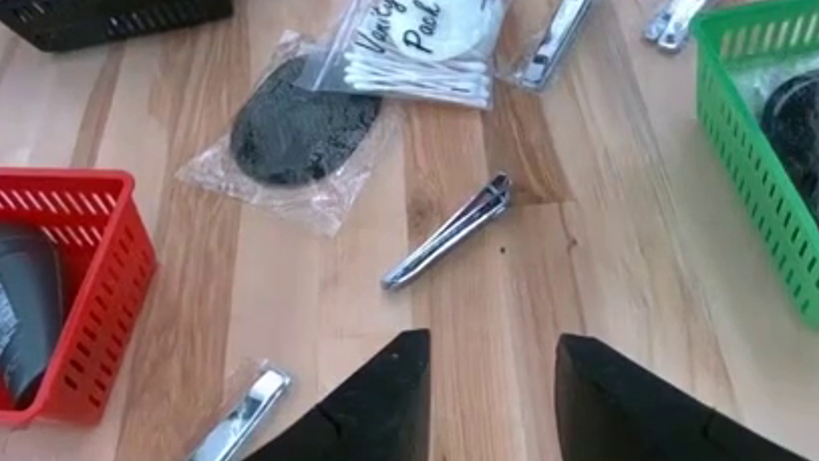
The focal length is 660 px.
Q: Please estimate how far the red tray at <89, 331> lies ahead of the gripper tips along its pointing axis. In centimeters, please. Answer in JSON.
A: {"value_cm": 14.4}
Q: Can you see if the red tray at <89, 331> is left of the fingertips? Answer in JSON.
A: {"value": true}
